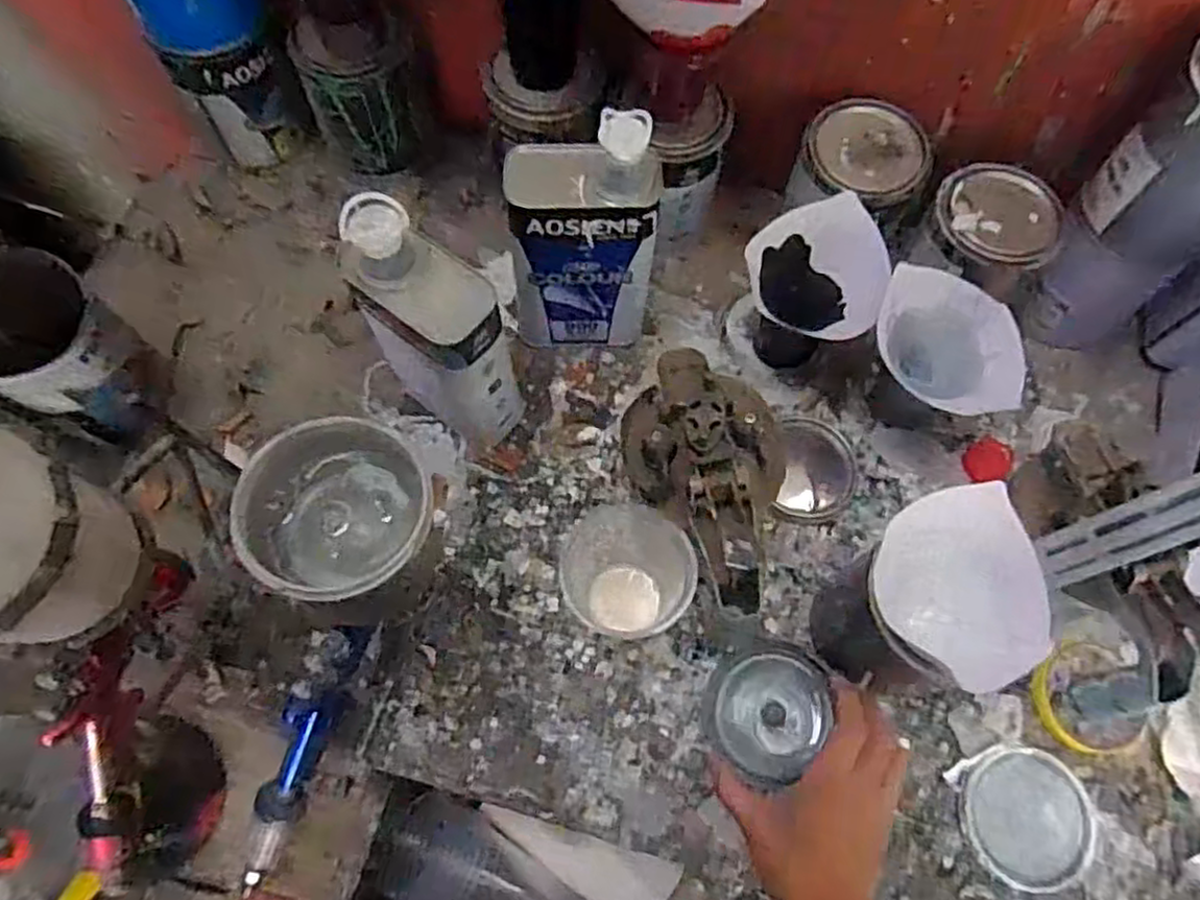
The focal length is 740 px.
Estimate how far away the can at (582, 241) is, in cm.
60.6
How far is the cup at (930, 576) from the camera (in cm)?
54.2
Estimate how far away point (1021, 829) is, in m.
0.549
